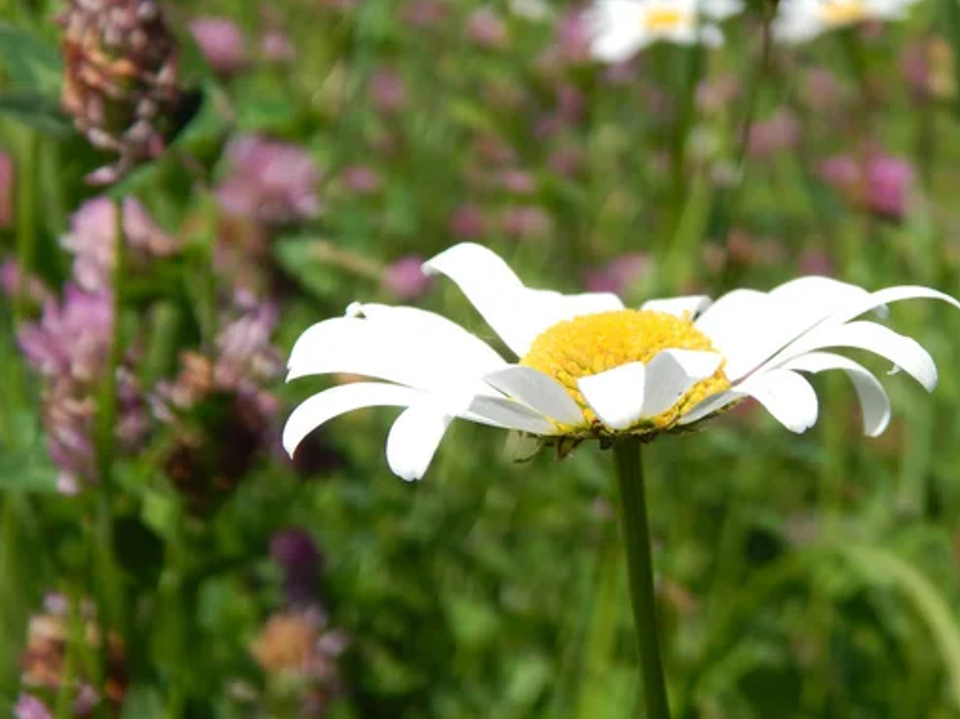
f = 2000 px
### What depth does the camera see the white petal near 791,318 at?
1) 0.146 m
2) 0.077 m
1

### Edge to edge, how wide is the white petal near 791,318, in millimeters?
5 mm

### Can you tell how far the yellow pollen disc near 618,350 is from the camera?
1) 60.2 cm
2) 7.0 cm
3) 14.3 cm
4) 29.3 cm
3

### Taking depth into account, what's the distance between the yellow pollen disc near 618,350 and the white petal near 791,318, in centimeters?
1.3 cm

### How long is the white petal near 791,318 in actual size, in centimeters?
1.8 cm

